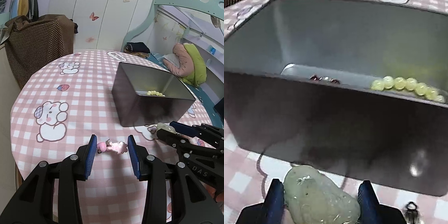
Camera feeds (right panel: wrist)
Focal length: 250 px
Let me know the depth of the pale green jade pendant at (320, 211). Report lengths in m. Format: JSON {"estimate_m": 0.106}
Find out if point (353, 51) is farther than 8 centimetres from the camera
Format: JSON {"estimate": true}
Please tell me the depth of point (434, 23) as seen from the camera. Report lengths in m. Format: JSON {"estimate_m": 0.149}
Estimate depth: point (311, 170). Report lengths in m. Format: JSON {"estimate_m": 0.127}
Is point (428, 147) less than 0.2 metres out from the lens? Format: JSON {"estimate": true}
